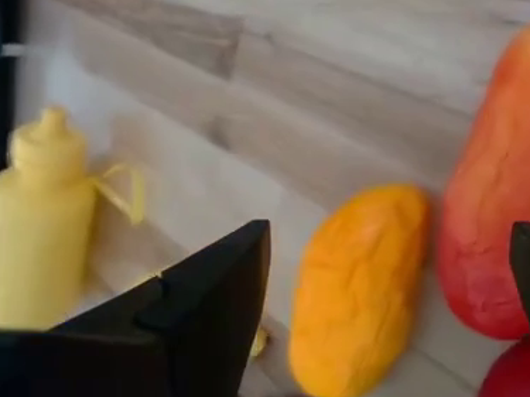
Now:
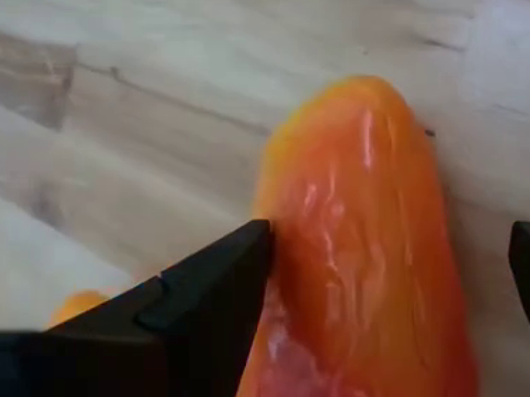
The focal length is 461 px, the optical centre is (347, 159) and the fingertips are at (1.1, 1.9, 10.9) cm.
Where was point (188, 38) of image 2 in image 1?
[327, 13]
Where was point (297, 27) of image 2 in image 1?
[409, 7]
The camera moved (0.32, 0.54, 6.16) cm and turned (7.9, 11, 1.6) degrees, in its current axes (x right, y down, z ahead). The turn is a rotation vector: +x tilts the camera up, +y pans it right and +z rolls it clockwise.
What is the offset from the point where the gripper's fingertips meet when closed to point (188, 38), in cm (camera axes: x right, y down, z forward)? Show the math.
Match in image 1: (327, 13)
Lens distortion: small
Without the rotation = (327, 13) rotated by (-7.9, -11, -1.6) degrees = (235, 79)
Disparity in x = 235 − 188 = 47 px
Pixels from centre = 235 − 347 = -112 px
Depth = (focal length × move right − pixels from centre × move ahead) ÷ disparity = (461 × 0.32 − (-112) × 6.16) ÷ 47 = (147.52 − (-689.92)) ÷ 47 = 837.44 ÷ 47 = 17.8 cm
Right of the camera = (x − centre x) × depth ÷ focal length = (188 − 347) × 17.8 ÷ 461 = -6.1 cm
Down from the camera = (y − centre y) × depth ÷ focal length = (38 − 159) × 17.8 ÷ 461 = -4.7 cm
From the fingertips = (right, down, depth) − fingertips = (-6.1, -4.7, 17.8) − (1.1, 1.9, 10.9) = (-7.2, -6.6, 6.9) cm
If I closed now, would that point be between the fingertips? no
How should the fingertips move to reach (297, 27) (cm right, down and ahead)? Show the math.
Match in image 1: (409, 7)
Lens distortion: small
Without the rotation = (409, 7) rotated by (-7.9, -11, -1.6) degrees = (316, 75)
Disparity in y = 75 − 27 = 48 px
Pixels from centre = 75 − 159 = -84 px
Depth = (focal length × move down − pixels from centre × move ahead) ÷ disparity = (461 × 0.54 − (-84) × 6.16) ÷ 48 = (248.94 − (-517.44)) ÷ 48 = 766.38 ÷ 48 = 16.0 cm
Right of the camera = (x − centre x) × depth ÷ focal length = (297 − 347) × 16.0 ÷ 461 = -1.7 cm
Down from the camera = (y − centre y) × depth ÷ focal length = (27 − 159) × 16.0 ÷ 461 = -4.6 cm
From the fingertips = (right, down, depth) − fingertips = (-1.7, -4.6, 16.0) − (1.1, 1.9, 10.9) = (-2.8, -6.5, 5.1) cm
If I closed now, would that point be between the fingertips? no
